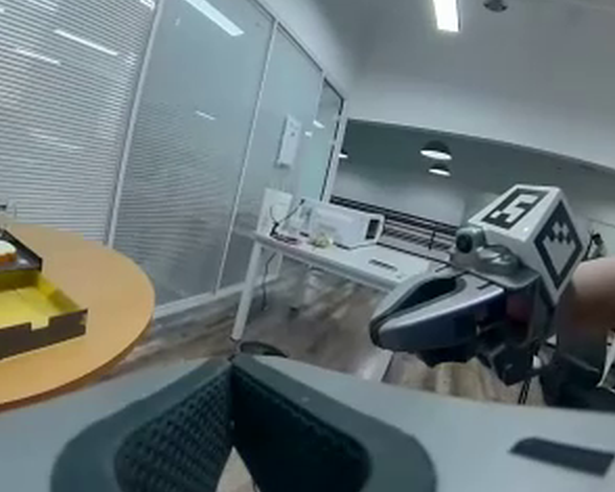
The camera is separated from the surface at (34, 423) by 5.2 cm.
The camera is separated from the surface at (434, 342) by 25.0 cm.
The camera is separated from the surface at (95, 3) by 91.6 cm.
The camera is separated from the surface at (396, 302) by 28.4 cm.
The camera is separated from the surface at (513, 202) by 28.0 cm.
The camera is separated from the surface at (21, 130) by 86.0 cm.
